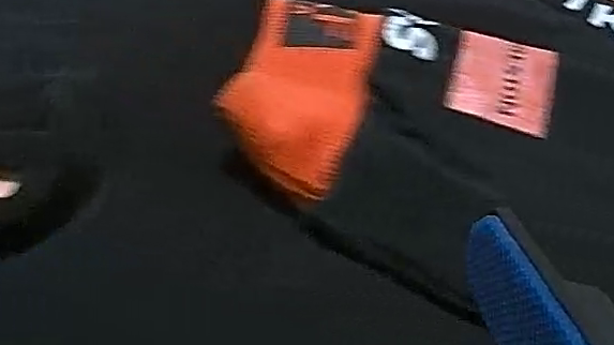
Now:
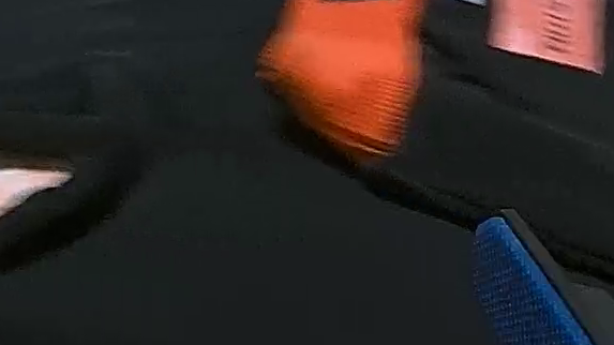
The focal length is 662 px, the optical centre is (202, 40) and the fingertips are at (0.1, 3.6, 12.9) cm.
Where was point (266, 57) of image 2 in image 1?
[221, 94]
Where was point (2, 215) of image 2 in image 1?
out of view
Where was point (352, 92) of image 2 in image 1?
[297, 137]
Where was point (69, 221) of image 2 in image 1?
[16, 230]
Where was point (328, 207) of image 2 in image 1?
[261, 244]
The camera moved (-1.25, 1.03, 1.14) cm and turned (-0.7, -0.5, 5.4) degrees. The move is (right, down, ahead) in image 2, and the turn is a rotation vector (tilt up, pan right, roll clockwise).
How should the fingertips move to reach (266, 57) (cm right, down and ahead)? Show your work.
In image 1: (221, 94)
Lens distortion: small
Corrected for the turn = (221, 94) rotated by (0.7, 0.5, -5.4) degrees = (231, 84)
Parallax in x = 231 − 266 = -35 px
Pixels from centre = 231 − 202 = 29 px
Depth = (focal length × move right − pixels from centre × move ahead) / parallax = (662 × (-1.25) − 29 × 1.14) / (-35) = (-827.5 − 33.06) / (-35) = -860.56 / (-35) = 24.6 cm
Right of the camera = (x − centre x) × depth / focal length = (266 − 202) × 24.6 / 662 = 2.4 cm
Down from the camera = (y − centre y) × depth / focal length = (57 − 40) × 24.6 / 662 = 0.6 cm
From the fingertips = (right, down, depth) − fingertips = (2.4, 0.6, 24.6) − (0.1, 3.6, 12.9) = (2.3, -3.0, 11.7) cm
Between the fingers? no
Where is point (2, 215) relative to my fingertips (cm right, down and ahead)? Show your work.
In image 1: out of view, so can't triangulate
Depth by eye ≈ 19.0 cm
Right of the camera ≈ -6.1 cm
Down from the camera ≈ 5.3 cm
From the fingertips = (right, down, depth) − fingertips = (-6.1, 5.3, 19.0) − (0.1, 3.6, 12.9) = (-6.2, 1.7, 6.1) cm
Between the fingers? no
